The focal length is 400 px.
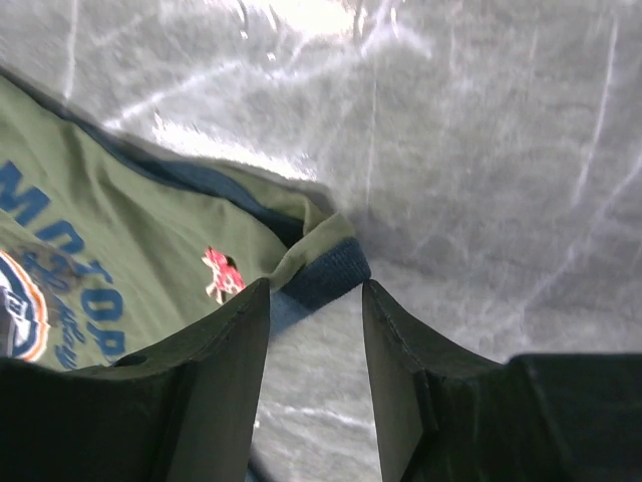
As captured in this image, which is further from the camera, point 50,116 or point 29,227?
point 29,227

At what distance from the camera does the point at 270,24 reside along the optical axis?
0.143 metres

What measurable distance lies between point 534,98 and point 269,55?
94 mm

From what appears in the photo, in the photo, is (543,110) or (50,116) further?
(50,116)

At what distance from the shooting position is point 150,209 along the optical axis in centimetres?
19.0

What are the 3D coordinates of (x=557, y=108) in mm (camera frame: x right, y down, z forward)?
(73, -42, 126)

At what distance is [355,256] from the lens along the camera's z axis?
15.6 cm

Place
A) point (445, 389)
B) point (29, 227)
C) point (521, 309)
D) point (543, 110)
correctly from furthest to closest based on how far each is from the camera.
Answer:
point (29, 227) → point (521, 309) → point (543, 110) → point (445, 389)

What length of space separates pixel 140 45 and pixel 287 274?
11.3 centimetres

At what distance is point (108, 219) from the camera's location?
0.649 ft

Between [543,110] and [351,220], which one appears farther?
[351,220]

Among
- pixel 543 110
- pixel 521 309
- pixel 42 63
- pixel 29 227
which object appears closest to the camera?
pixel 543 110

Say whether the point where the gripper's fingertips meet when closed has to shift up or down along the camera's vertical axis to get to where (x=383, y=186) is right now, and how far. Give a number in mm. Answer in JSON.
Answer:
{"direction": "up", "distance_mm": 39}

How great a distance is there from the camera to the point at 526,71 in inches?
4.89

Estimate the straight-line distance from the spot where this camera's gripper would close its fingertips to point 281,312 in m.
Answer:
0.032

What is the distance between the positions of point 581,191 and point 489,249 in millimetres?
37

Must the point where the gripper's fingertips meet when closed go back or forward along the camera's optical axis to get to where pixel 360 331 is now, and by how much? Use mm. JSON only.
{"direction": "forward", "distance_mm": 40}

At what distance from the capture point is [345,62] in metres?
0.140

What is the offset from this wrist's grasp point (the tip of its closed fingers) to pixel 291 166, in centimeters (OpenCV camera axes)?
(-1.0, -4.9, 1.5)

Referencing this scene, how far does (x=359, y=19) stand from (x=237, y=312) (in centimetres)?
10.4

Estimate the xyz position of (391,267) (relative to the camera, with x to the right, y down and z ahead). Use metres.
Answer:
(0.027, 0.012, 0.169)

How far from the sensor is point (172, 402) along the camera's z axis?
0.060 meters

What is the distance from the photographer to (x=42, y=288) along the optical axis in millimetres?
243

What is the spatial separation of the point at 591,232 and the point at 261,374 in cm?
12.5

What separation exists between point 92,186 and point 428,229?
0.162 meters

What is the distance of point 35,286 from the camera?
9.59 inches

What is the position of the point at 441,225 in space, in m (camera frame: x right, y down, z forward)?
(0.044, -0.005, 0.154)
